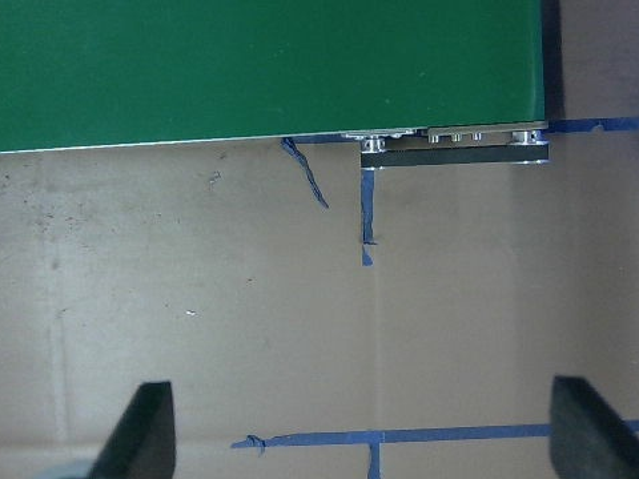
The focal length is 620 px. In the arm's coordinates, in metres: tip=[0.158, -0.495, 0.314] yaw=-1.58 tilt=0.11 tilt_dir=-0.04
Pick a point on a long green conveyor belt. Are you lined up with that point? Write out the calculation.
Long green conveyor belt: pixel (365, 11)
Spot straight below the gripper: (329, 245)
Error right in the picture ≈ 0.025 m
Error up in the picture ≈ 0.160 m
Picture right, in the arm's axes = (cos(yaw), sin(yaw)) = (cos(-1.58), sin(-1.58)) = (-0.009, -1.000)
Picture up, in the arm's axes = (-sin(yaw), cos(yaw)) = (1.000, -0.009)
Move = error right × picture right + error up × picture up = 0.025 × (-0.009, -1.000) + 0.160 × (1.000, -0.009) = (0.160, -0.026) m
Target = tip + move = (0.158, -0.495) + (0.160, -0.026) = (0.318, -0.521) m
Length of the move = √(0.160² + (-0.026)²) = 0.162 m
Lined up (within 0.02 m)? 0.162 ≥ 0.02, so no
